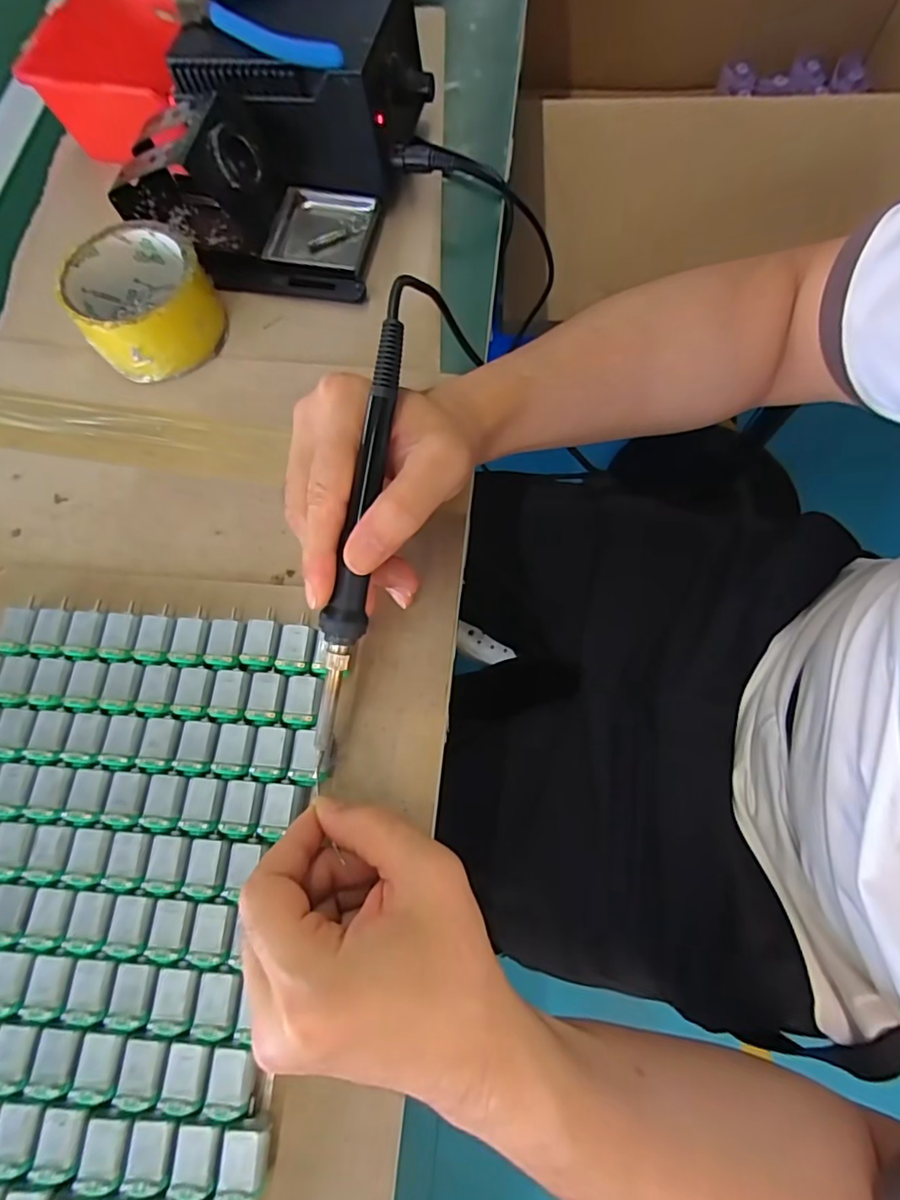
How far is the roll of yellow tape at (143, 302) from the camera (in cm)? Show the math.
Opposite edges: (102, 230), (186, 374)
Physical size parallel to the image plane ≈ 10.8 cm
Apparent size = √((186 - 102)² + (374 - 230)²) = 167 px
Focal length ≈ 540 px
Distance from the camera = focal length · physical size / apparent size = 540 · 10.8 / 167 = 34.9 cm
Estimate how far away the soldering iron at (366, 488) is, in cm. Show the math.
Opposite edges: (383, 322), (320, 781)
Physical size parallel to the image plane ≈ 21.3 cm
Apparent size = √((383 - 320)² + (781 - 322)²) = 463 px
Distance from the camera = focal length · physical size / apparent size = 540 · 21.3 / 463 = 24.8 cm
